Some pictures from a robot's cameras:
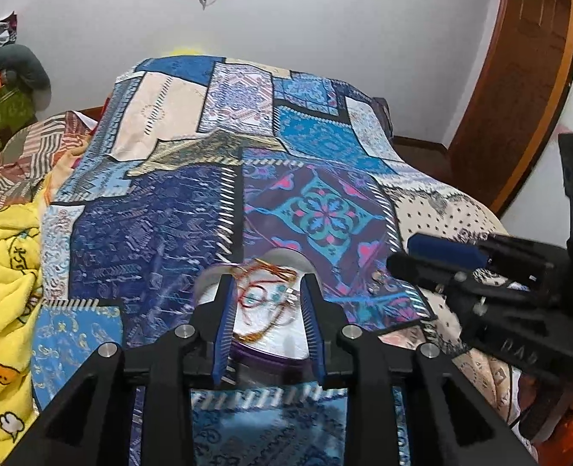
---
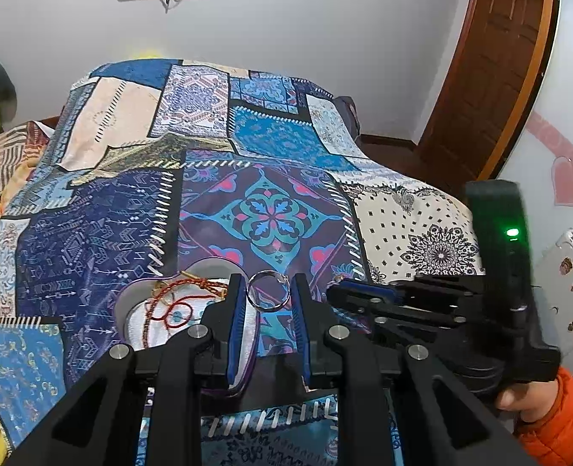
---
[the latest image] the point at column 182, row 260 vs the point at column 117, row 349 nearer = the point at column 117, row 349
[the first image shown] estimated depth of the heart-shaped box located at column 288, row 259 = 21.7 cm
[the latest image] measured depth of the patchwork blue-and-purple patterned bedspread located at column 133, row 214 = 22.4 cm
